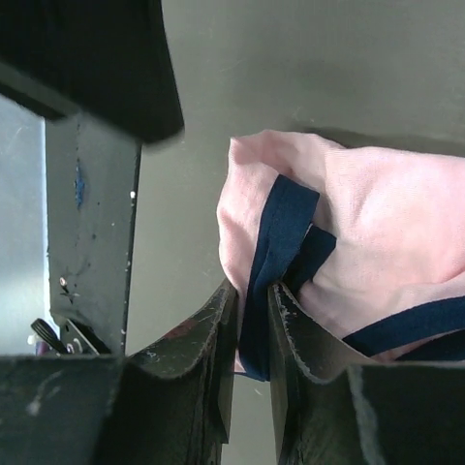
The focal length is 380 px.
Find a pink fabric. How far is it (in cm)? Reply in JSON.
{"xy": [429, 228], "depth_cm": 10.8}
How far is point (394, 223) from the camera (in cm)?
11.3
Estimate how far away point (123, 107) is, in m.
0.086
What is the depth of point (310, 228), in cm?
12.8
